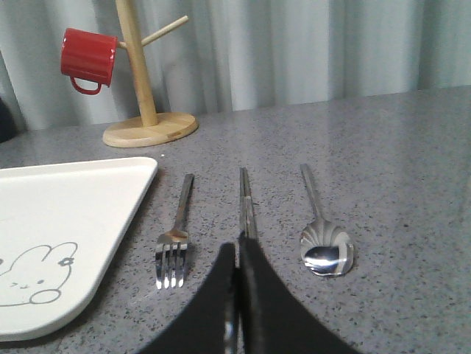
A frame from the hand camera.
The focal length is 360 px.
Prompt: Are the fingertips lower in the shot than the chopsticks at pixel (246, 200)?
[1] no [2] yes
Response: [2] yes

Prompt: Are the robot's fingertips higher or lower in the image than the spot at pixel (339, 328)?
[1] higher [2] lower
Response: [1] higher

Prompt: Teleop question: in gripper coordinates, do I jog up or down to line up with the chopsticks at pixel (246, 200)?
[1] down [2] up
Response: [1] down

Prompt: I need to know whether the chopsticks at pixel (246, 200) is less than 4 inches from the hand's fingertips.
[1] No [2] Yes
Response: [1] No

